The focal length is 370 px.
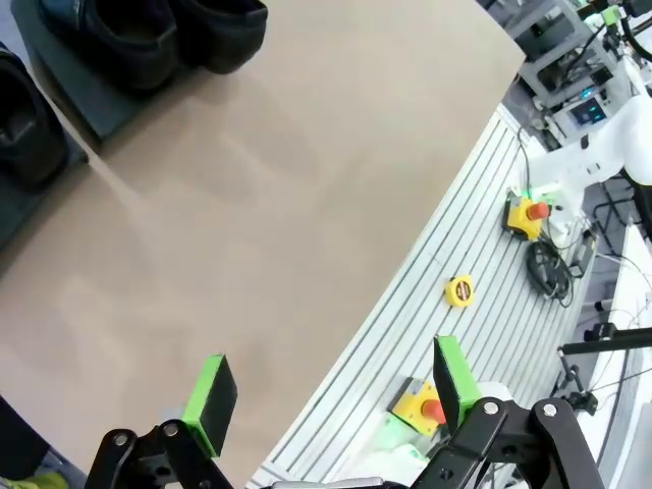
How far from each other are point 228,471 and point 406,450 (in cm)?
33.4

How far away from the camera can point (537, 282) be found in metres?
0.773

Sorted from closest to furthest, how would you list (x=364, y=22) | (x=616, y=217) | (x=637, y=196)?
(x=364, y=22)
(x=637, y=196)
(x=616, y=217)

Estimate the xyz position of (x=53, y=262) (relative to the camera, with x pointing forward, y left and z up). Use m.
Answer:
(0.334, 0.308, -0.013)

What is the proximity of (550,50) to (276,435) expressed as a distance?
2951 mm

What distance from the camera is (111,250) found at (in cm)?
36.5

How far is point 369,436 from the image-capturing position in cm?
58.1

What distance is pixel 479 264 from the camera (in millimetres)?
745

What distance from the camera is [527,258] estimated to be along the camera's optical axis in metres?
0.796

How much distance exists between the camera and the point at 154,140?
0.404 m

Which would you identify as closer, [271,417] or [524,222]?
[271,417]

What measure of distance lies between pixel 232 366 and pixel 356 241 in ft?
0.725

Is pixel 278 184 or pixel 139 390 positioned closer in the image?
pixel 139 390

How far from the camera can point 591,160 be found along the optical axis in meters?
0.672

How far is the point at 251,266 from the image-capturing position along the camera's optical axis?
42.5 centimetres

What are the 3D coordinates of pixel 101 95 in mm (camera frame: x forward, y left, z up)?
(320, 243, 167)

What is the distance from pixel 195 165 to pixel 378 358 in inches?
16.95

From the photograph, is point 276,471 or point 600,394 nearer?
point 276,471

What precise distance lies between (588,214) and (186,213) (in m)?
2.798

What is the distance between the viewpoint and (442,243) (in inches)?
28.15

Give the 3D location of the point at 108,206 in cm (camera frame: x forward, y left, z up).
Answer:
(37.1, 25.2, 5.1)

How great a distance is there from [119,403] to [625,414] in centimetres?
124.2

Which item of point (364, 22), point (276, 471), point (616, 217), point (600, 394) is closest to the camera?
point (276, 471)
